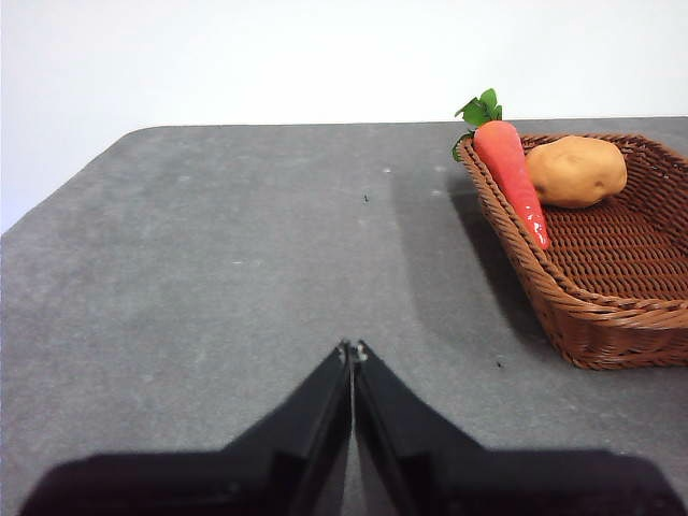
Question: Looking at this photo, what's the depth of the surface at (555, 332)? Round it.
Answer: 0.29 meters

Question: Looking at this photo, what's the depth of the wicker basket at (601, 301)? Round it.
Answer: 0.24 meters

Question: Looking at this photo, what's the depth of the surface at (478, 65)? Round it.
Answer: 0.71 meters

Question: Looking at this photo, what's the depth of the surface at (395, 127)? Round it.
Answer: 0.71 meters

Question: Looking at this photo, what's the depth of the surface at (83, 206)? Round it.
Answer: 0.49 meters

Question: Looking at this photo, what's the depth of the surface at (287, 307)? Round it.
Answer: 0.34 meters

